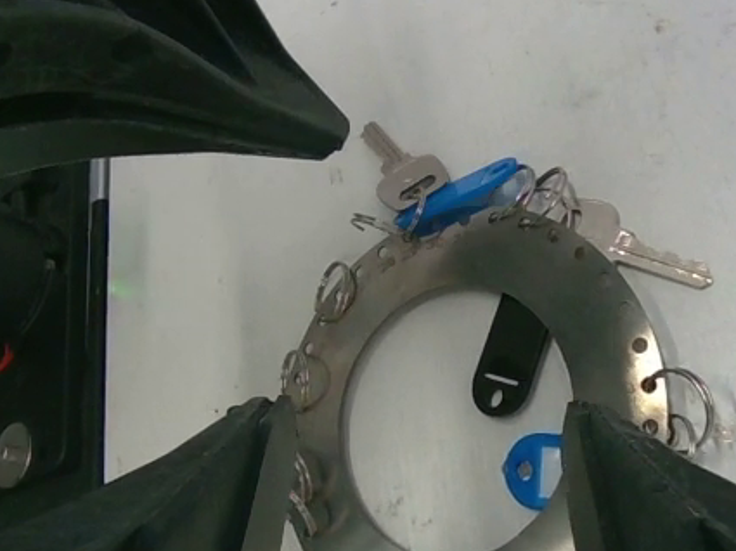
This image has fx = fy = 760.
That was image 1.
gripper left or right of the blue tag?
left

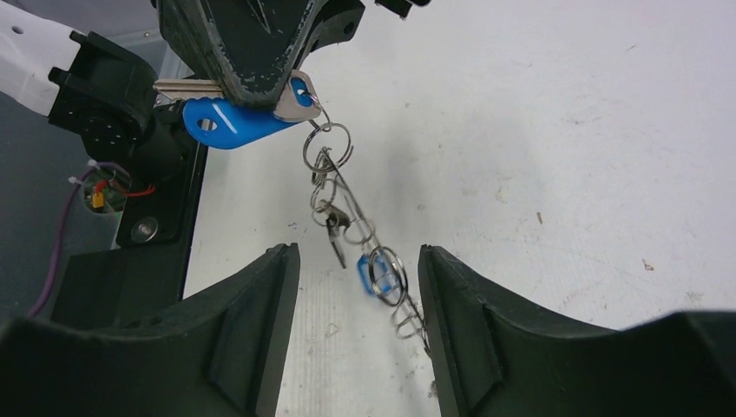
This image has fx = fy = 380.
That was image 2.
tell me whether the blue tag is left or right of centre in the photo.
left

